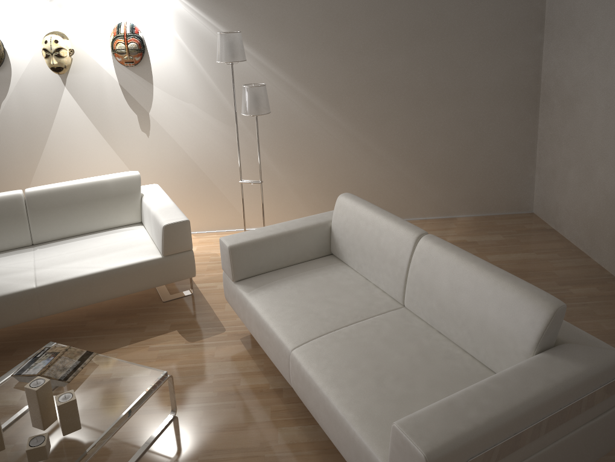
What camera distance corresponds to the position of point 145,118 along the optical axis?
4139 mm

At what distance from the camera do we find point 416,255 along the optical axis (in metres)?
2.49

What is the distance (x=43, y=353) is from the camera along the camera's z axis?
2.58 m

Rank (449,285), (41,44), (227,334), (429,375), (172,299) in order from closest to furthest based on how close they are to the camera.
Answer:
1. (429,375)
2. (449,285)
3. (227,334)
4. (172,299)
5. (41,44)

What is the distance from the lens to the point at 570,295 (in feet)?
11.1

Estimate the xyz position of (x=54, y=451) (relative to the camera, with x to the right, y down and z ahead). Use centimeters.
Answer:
(-93, 80, 209)

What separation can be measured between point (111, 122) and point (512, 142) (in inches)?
130

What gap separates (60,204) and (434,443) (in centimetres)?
284

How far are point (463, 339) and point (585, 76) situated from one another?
238cm

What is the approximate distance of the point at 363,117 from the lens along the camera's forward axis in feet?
13.9

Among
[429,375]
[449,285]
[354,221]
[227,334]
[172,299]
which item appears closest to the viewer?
[429,375]

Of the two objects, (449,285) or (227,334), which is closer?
(449,285)

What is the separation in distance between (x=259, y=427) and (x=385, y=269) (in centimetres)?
91

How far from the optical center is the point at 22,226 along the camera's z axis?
11.2 ft

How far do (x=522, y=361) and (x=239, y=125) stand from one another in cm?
288

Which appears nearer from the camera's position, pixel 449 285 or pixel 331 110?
pixel 449 285

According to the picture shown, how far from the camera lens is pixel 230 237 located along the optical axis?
2.97 metres

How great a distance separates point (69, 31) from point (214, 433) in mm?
3090

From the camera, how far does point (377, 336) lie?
7.80 ft

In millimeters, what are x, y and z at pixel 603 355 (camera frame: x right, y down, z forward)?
(1019, 420, 1910)

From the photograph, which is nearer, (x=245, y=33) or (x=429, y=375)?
(x=429, y=375)

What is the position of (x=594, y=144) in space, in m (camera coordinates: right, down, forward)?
(1.96, -0.59, 3.57)

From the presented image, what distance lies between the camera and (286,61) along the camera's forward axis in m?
4.01
